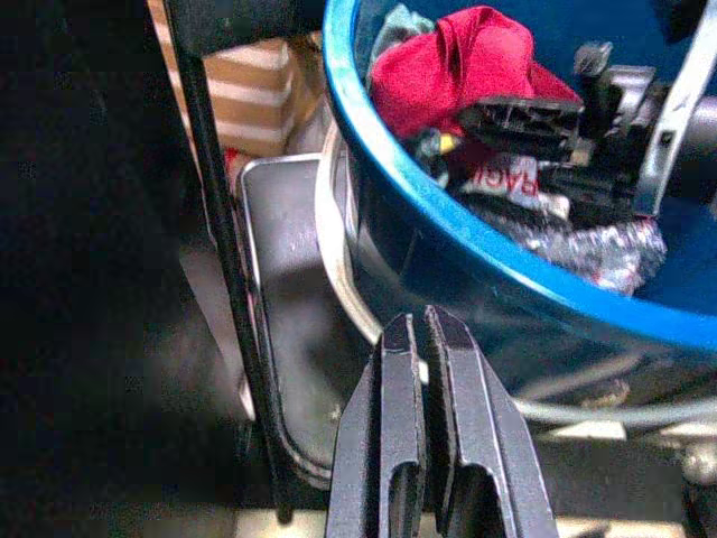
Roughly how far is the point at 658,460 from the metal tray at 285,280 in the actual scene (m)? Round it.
About 0.82 m.

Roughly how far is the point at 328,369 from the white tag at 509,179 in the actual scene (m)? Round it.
About 0.22 m.

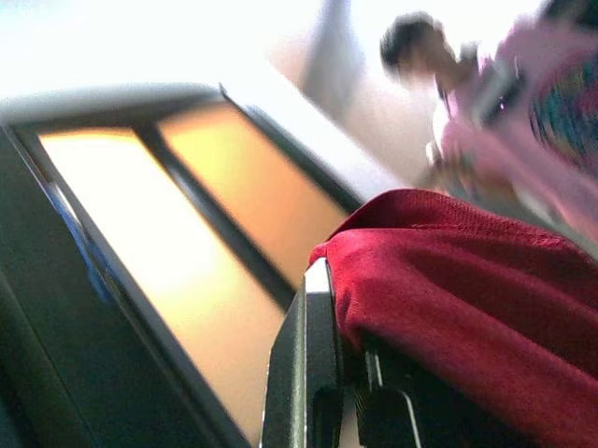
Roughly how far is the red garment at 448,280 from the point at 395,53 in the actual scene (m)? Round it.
About 1.11 m.

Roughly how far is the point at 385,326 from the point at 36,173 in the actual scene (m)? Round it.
About 1.05 m.

